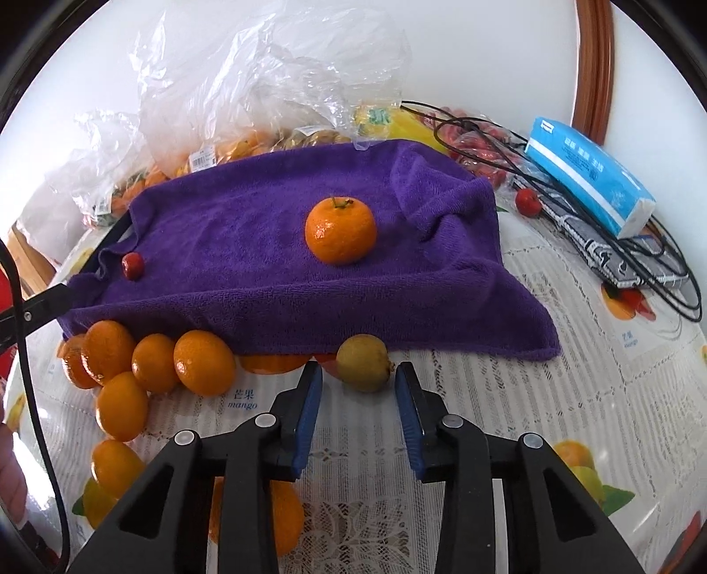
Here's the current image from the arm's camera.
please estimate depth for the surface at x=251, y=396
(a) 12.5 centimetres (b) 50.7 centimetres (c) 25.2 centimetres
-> a
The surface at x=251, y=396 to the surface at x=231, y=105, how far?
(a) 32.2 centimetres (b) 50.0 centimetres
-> a
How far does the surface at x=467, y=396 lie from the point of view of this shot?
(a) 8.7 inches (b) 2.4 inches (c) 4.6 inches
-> c
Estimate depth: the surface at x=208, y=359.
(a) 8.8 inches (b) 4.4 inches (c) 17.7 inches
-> b
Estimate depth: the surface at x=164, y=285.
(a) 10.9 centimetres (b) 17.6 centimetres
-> b
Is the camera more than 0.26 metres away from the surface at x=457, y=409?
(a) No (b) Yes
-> a
